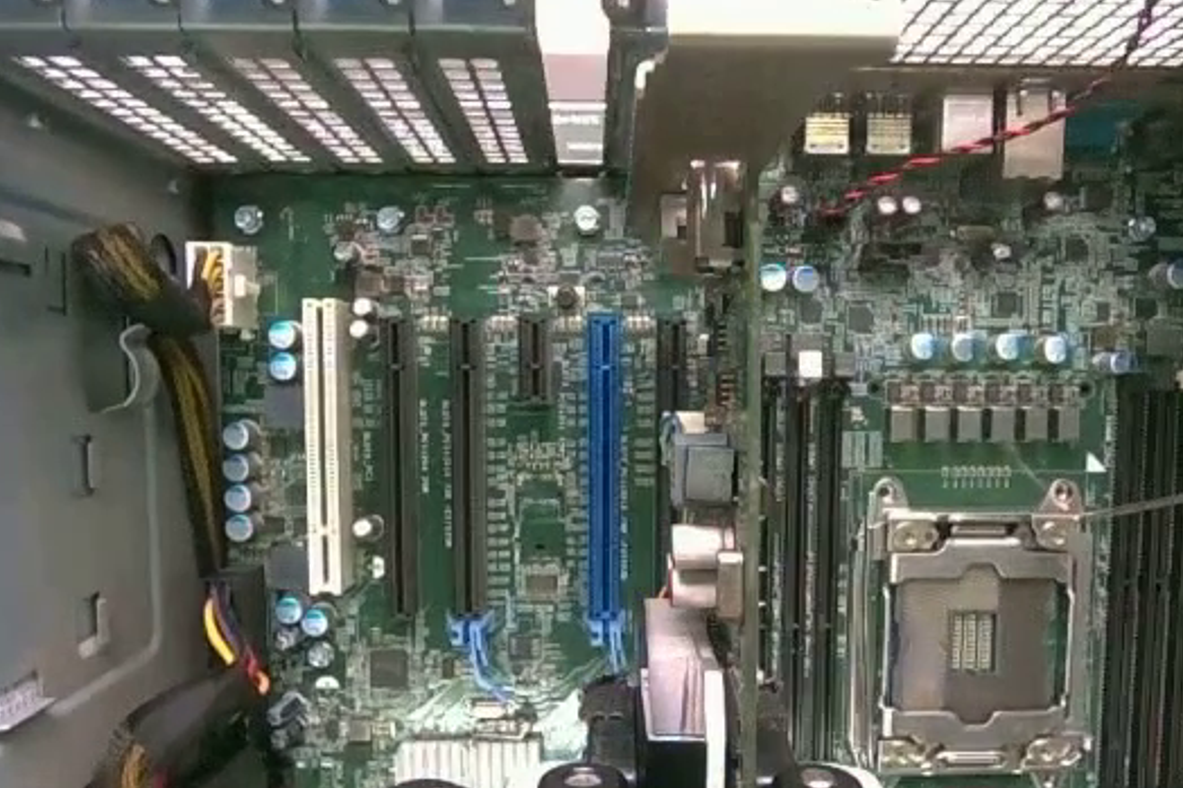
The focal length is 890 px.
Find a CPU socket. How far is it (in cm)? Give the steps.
Pixel: (985, 610)
Opposite edges: (879, 629), (1089, 629)
Span in pixels = 1089 - 879 = 210 px
True span: about 6.9 cm
Distance = focal length * true span / span in pixels = 890 * 6.9 / 210 = 29.2 cm
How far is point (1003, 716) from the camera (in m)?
0.28
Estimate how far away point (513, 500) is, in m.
0.27
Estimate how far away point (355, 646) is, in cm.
27.2
